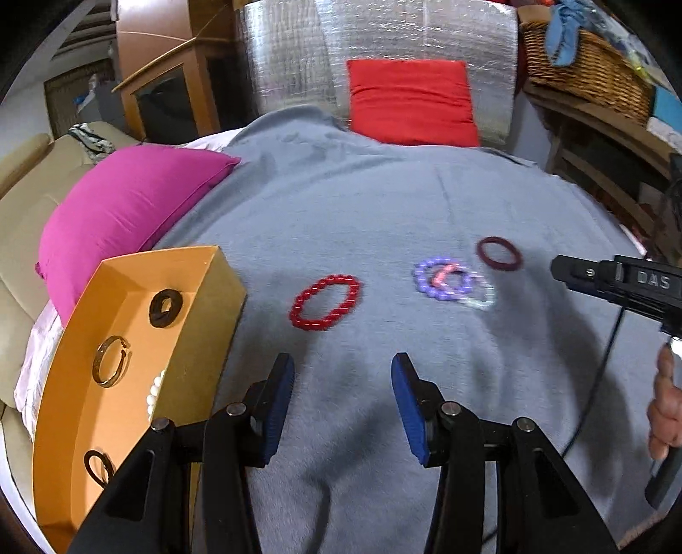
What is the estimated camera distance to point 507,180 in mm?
396

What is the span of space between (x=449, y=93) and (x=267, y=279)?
0.800 m

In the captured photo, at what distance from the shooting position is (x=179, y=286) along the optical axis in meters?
0.237

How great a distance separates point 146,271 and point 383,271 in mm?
249

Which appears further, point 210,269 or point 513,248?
point 513,248

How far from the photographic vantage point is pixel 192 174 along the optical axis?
344 mm

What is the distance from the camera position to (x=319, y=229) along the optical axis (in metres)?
0.309

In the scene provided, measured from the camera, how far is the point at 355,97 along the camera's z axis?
25.94 inches

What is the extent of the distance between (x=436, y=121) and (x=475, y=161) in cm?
24.9

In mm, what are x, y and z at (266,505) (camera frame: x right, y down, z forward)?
(-48, 136, 122)

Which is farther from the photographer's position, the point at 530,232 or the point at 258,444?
the point at 530,232

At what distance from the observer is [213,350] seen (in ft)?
0.583

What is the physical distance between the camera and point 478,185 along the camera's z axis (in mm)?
374

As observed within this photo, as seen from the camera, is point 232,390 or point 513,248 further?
point 513,248

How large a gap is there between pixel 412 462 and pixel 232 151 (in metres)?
0.589

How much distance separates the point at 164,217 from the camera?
305mm

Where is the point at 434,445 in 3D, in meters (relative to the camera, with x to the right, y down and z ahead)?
(0.028, 0.046, 0.066)
